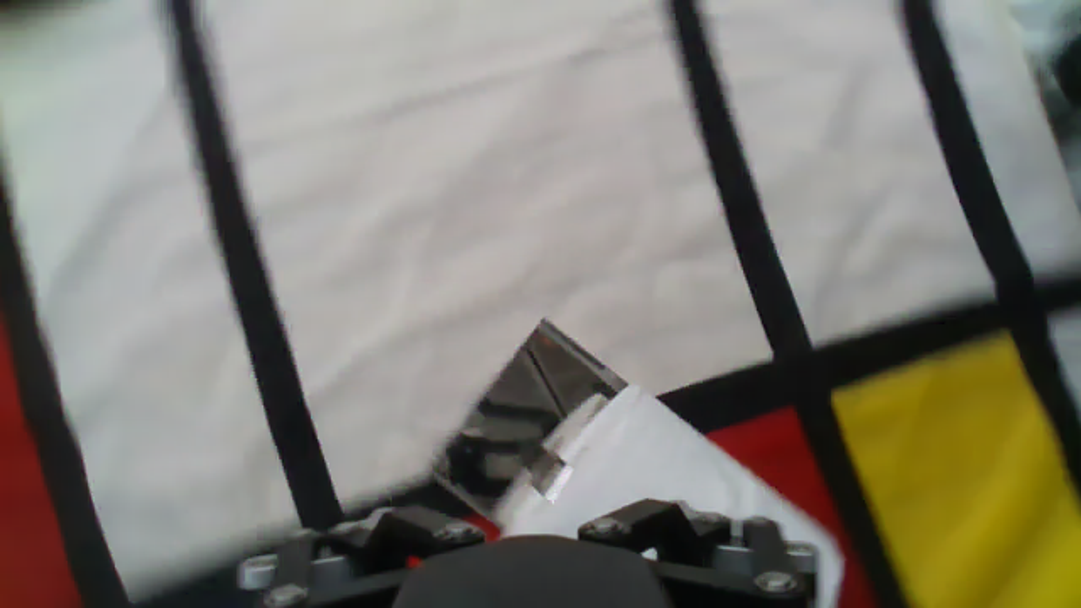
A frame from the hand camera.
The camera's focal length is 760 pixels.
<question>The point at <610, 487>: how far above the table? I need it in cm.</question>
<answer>10.2</answer>
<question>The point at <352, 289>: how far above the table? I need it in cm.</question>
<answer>0.0</answer>
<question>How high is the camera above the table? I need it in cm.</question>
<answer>40.9</answer>
